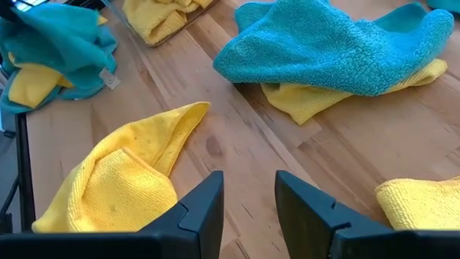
Operator: For a student exercise: find the displacement, in the gripper frame, from the fingertips to the yellow towel seen at 118,184. Tell me briefly.
Robot: Looks like 0.127m to the left, 0.080m down and 0.129m forward.
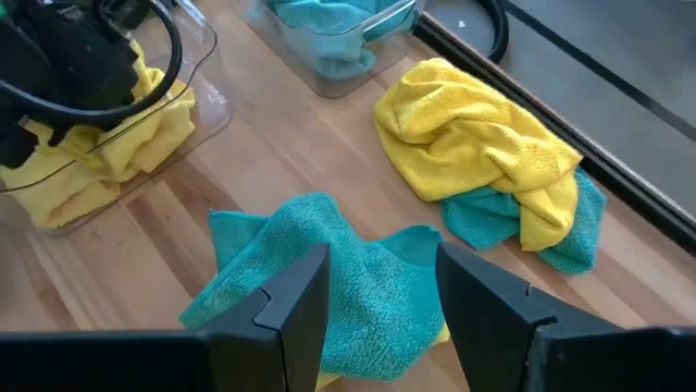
Operator: For a student exercise: find the displacement, in the gripper frame, from the fingertips to the teal towel seen at 364,292. Tell me briefly.
Robot: Looks like 0.002m to the left, 0.120m down and 0.148m forward.
